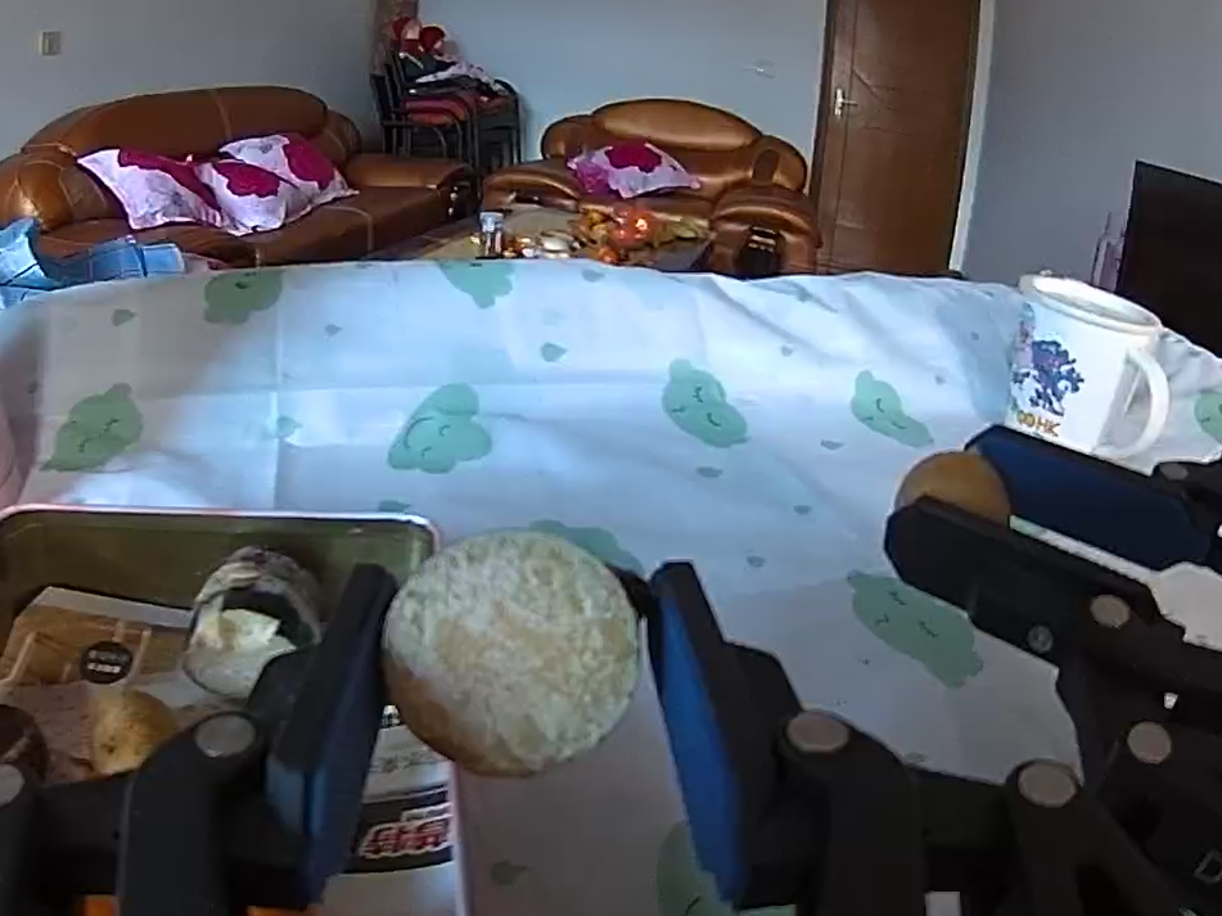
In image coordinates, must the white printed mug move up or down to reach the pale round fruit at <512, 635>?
down

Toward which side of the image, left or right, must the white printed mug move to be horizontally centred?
left

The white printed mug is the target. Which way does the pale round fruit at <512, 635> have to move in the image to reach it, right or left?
right

